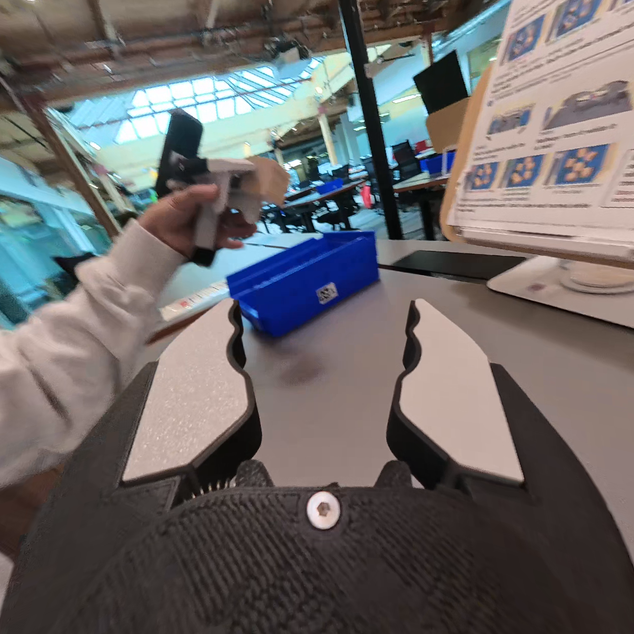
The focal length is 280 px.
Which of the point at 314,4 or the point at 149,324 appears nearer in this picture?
the point at 149,324

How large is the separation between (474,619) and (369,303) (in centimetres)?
49.3

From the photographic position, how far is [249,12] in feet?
13.700

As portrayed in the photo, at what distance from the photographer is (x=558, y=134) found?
28.1 centimetres

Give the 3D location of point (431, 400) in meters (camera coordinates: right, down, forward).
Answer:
(0.031, 0.022, 0.075)

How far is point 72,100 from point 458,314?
18.727ft

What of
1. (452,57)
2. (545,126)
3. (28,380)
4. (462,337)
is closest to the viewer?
(462,337)

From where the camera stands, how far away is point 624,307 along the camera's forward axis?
300 mm

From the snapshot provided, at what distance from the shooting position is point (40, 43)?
3.454 meters

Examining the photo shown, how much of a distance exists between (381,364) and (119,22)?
5577 mm

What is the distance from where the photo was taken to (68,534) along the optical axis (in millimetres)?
52

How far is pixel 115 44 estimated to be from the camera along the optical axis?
360.0cm

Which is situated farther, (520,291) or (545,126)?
(520,291)

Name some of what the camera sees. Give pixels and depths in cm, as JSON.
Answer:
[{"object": "cube", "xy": [273, 179], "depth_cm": 32.1}, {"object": "white sleeve", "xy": [54, 360], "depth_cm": 32.9}, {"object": "blue bin", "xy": [304, 287], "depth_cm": 50.9}]

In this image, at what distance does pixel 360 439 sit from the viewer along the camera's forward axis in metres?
0.271

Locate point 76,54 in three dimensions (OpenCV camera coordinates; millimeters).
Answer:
(-3072, -3373, 3668)

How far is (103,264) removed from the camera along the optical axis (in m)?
0.354
